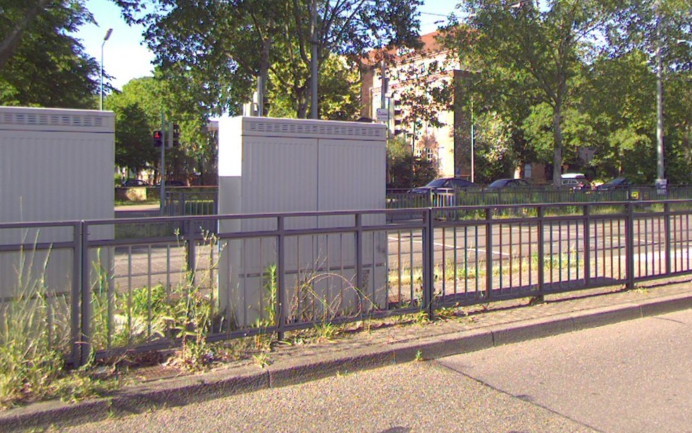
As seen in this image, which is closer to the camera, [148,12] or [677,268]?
[677,268]

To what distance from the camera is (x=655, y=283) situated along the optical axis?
698 cm

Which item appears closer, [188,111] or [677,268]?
[677,268]

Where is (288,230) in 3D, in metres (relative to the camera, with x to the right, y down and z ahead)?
(-0.44, 0.10, 4.79)

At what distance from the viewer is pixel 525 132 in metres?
61.1

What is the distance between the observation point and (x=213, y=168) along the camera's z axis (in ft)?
17.3

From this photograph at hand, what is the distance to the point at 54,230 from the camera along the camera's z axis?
13.7ft

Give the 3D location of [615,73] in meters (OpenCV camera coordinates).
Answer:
(18.42, -9.43, 42.25)

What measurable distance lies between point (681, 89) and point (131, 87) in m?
61.3

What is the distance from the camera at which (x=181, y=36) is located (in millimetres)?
23584

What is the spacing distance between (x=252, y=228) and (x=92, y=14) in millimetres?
41203

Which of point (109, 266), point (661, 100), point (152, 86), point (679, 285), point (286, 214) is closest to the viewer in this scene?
point (286, 214)

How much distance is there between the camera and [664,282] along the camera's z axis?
704 centimetres

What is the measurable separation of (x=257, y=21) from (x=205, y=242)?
1977 cm

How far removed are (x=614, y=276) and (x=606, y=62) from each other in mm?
40609

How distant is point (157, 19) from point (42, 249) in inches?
760

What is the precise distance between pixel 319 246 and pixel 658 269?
4.41 m

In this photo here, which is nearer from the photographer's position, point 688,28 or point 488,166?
point 688,28

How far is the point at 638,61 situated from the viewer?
4407cm

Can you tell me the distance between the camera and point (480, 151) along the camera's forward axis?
57.5 m

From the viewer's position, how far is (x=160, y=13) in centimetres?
2135

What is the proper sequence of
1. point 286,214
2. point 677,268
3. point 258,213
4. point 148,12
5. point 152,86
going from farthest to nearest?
point 152,86 > point 148,12 > point 677,268 > point 286,214 > point 258,213

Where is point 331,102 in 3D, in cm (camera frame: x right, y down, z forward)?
(-105, -772, 4328)
